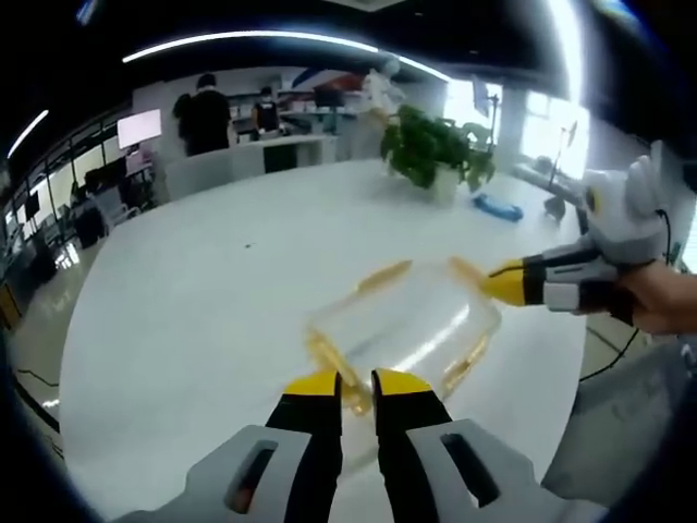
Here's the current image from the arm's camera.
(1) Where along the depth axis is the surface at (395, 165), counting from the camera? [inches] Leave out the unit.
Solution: 28.3
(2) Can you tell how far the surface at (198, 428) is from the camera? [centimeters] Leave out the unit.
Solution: 14.6
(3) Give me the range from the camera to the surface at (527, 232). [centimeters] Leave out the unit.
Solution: 55.7
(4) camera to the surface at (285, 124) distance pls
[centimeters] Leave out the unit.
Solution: 411.0
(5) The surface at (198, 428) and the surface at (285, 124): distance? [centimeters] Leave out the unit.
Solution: 519.0
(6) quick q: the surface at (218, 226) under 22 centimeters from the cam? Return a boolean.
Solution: false
